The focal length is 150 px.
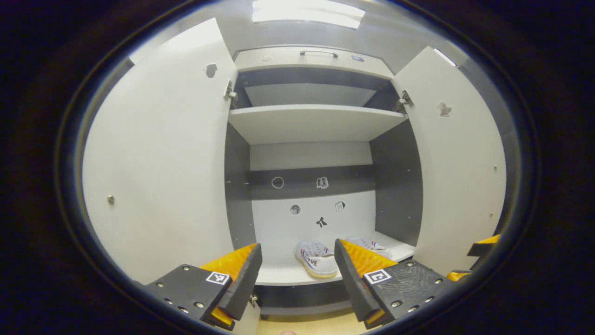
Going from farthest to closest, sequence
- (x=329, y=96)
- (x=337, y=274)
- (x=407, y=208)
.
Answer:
1. (x=329, y=96)
2. (x=407, y=208)
3. (x=337, y=274)

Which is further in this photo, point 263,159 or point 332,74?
point 263,159

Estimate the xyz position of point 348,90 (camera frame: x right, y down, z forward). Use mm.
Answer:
(203, -349, 474)

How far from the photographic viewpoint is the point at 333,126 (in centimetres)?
46.0

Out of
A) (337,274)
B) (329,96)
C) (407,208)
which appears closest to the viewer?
(337,274)

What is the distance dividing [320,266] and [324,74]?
2.059 feet

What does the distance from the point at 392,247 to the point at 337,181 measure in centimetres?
37.4

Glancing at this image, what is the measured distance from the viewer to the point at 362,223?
572 mm

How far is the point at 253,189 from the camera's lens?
572 millimetres

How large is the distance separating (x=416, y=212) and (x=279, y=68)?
2.164 ft

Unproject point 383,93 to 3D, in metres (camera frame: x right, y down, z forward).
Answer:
(0.333, -0.328, 0.427)

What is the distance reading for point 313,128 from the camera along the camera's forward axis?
1.567ft

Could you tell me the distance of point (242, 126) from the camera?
1.369 ft

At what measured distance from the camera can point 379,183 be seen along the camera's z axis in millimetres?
559

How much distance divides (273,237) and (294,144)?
451mm

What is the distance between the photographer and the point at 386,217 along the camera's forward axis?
49.0cm

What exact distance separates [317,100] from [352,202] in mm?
509

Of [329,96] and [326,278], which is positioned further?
[329,96]

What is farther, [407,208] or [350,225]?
[350,225]

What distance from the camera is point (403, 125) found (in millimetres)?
381

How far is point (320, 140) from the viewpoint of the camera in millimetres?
611

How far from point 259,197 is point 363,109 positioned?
1.672 ft

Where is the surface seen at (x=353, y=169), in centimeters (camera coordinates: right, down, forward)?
(24.4, -0.2, 60.3)
